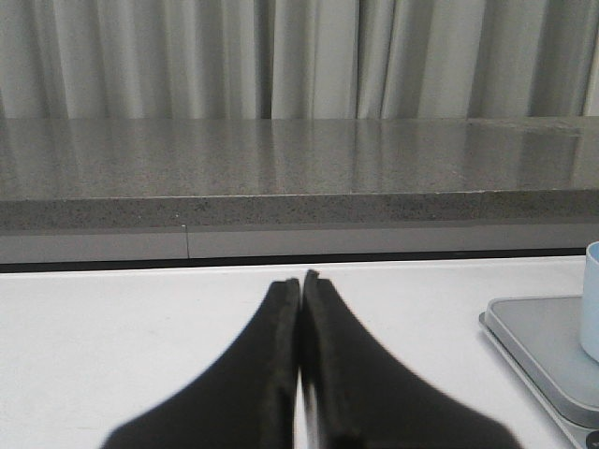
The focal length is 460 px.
Q1. Of the point at <392, 195> and the point at <151, 369>, which is a longer way from the camera?
A1. point at <392, 195>

Q2. Compare the depth of the point at <434, 293> and the point at <382, 109>. Which is farther?
A2. point at <382, 109>

Q3. Distance of the point at <385, 269> from the lens, in mm? Just the number.
A3. 580

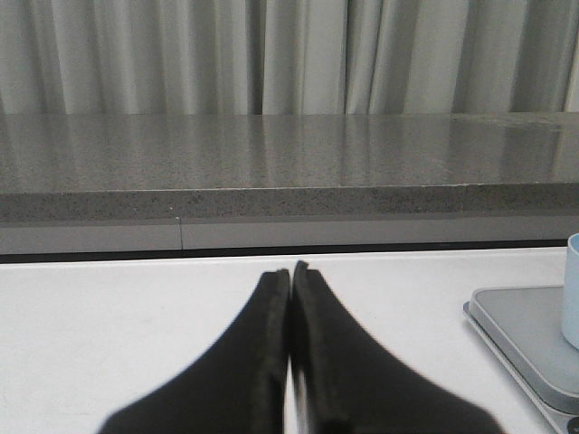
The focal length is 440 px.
Q4. Compare the depth of the point at <225, 291> and the point at <327, 16>. Which is farther?
A4. point at <327, 16>

Q5. Distance of the point at <188, 280> from the lens, in mm? Just the number.
A5. 527

